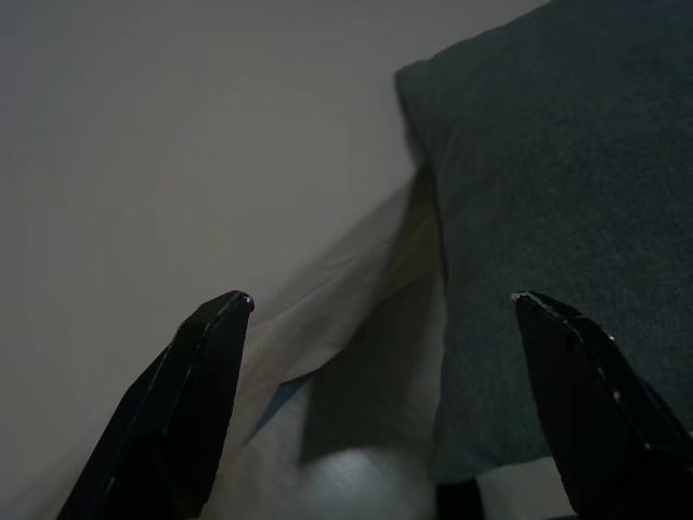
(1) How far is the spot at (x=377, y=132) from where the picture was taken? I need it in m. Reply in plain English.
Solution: It's about 0.455 m away.
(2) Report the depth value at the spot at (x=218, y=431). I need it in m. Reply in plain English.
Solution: About 0.086 m.
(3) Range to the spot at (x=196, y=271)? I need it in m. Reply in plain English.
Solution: I'd say 0.335 m.
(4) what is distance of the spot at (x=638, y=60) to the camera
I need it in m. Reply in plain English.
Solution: Roughly 0.265 m from the viewpoint.
